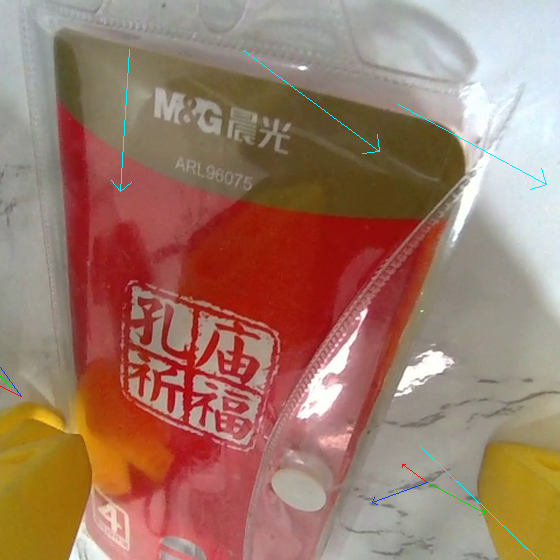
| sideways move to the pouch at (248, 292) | Left: 0.7 centimeters. |
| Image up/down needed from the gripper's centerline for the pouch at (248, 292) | Up. |
